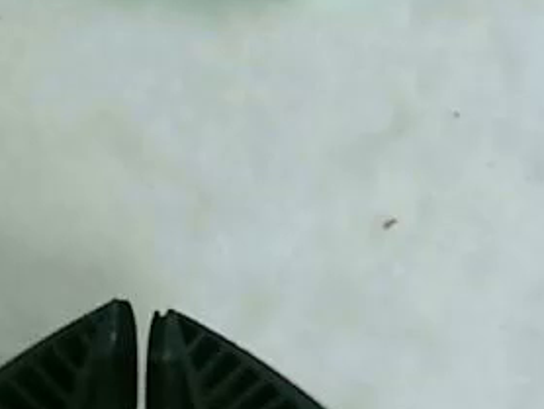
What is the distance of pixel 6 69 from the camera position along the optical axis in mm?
157

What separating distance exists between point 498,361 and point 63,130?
8.6cm

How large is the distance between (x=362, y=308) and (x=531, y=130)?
0.044 meters

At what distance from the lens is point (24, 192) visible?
0.503 feet

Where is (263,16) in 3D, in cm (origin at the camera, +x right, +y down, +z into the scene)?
(-0.2, -3.4, 16.2)

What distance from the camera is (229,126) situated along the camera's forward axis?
0.158 metres

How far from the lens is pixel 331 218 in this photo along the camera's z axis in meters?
0.157

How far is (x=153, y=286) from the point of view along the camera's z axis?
153mm

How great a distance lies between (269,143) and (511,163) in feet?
0.142

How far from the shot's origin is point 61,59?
158mm

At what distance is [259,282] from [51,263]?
0.037 meters

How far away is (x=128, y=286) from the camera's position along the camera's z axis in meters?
0.152

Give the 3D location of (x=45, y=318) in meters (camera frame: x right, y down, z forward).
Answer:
(-0.039, 0.020, 0.150)

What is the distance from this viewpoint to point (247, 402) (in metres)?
0.111

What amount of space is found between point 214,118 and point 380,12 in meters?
0.036

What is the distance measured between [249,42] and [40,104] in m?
0.039

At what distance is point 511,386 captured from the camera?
0.155 m

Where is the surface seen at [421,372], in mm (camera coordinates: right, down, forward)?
(26, 29, 154)
